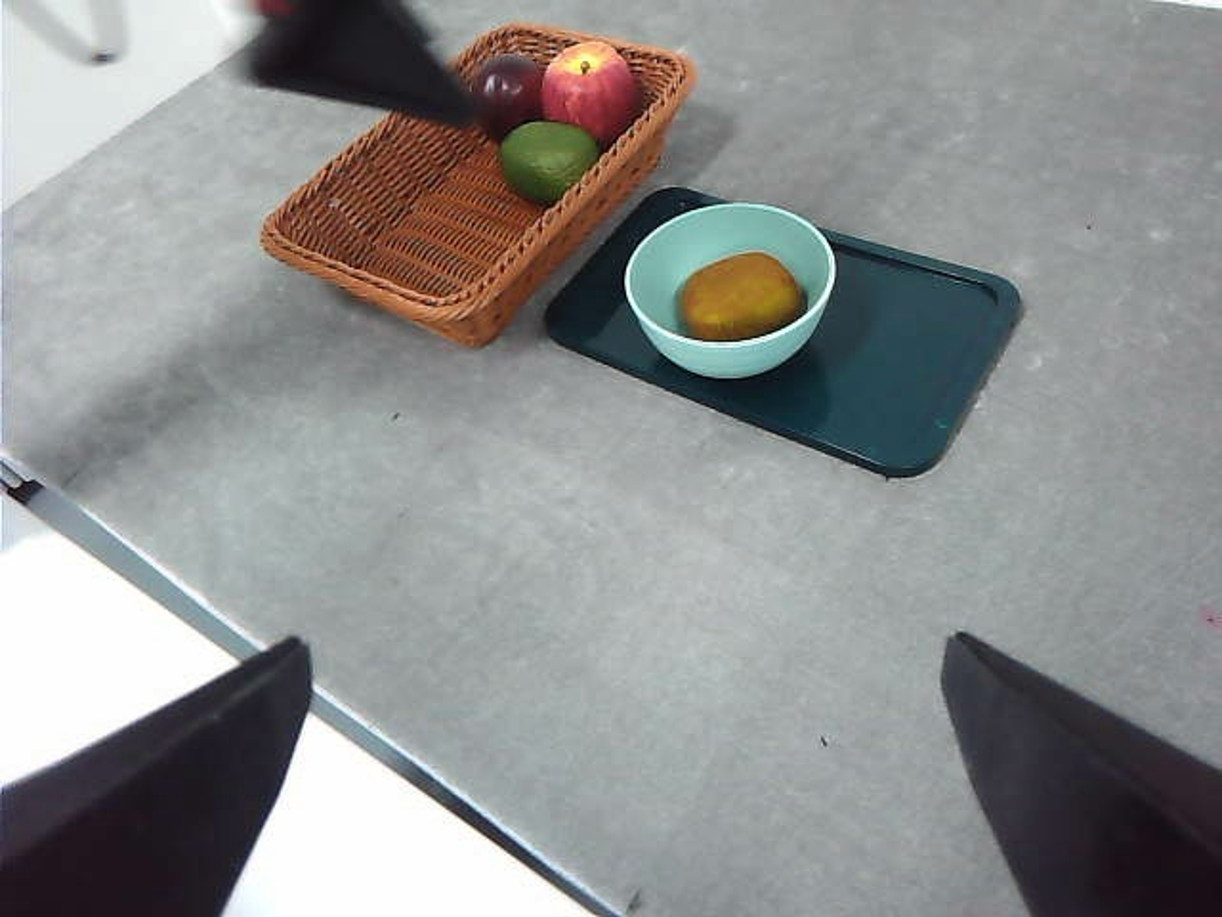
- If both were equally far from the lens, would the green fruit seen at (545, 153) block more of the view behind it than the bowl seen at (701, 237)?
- no
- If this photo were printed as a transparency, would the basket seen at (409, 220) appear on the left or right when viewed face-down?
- right
